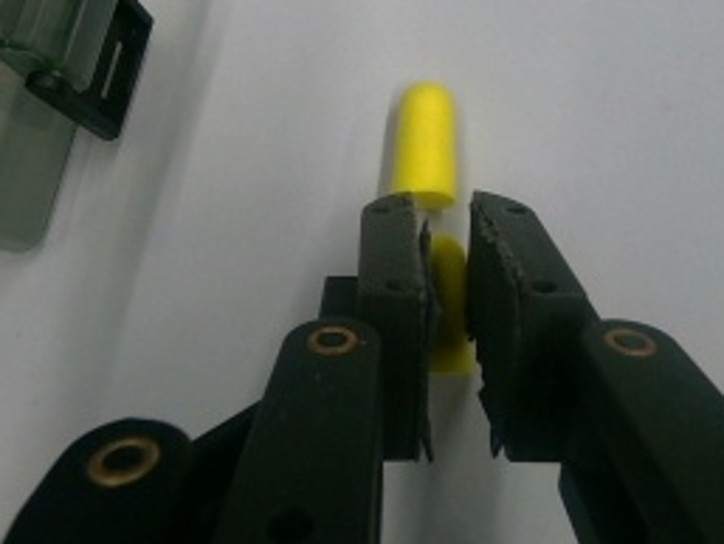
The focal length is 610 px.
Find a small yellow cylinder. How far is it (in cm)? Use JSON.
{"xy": [423, 156], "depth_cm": 11.5}
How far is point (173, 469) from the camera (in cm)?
5.4
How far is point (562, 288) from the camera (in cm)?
7.3
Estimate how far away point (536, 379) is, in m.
0.074
